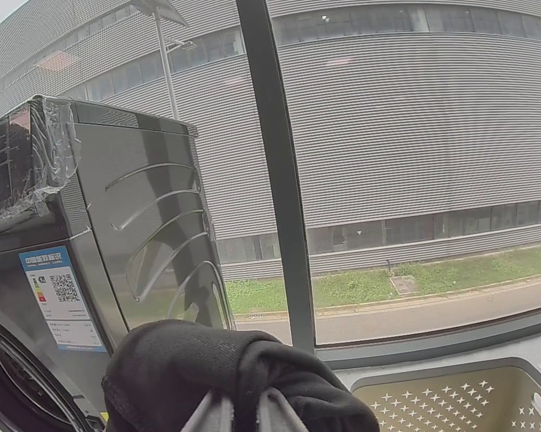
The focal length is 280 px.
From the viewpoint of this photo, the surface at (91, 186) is 22.5 cm away.
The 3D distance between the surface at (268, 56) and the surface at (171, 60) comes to 33.4 cm.
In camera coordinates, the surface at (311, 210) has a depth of 81.3 cm.
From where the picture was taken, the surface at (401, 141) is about 74.7 cm away.
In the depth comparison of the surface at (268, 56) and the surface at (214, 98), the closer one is the surface at (268, 56).
